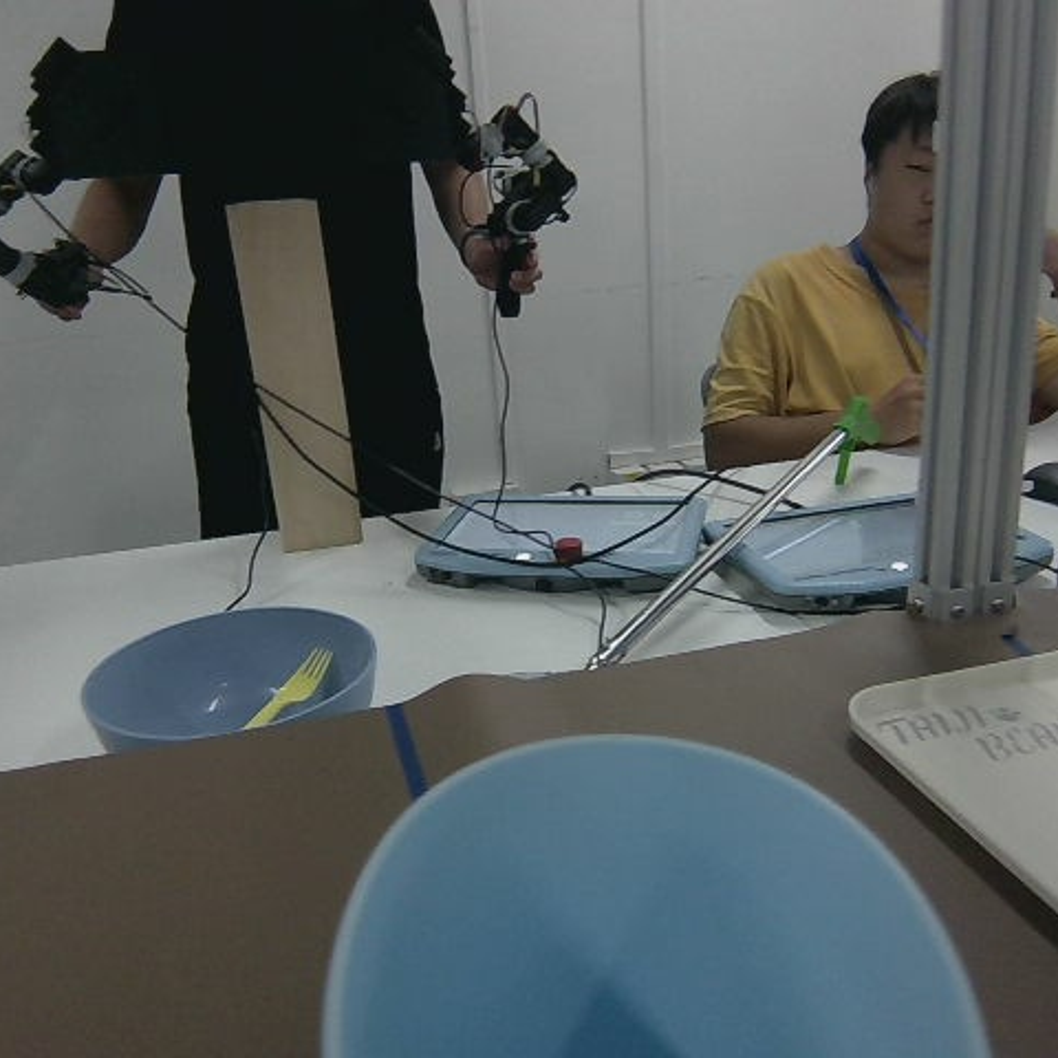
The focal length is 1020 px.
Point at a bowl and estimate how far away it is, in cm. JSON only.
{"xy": [188, 682], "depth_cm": 75.5}
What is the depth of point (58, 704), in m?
0.866
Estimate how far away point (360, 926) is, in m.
0.175
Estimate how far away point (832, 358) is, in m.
1.540
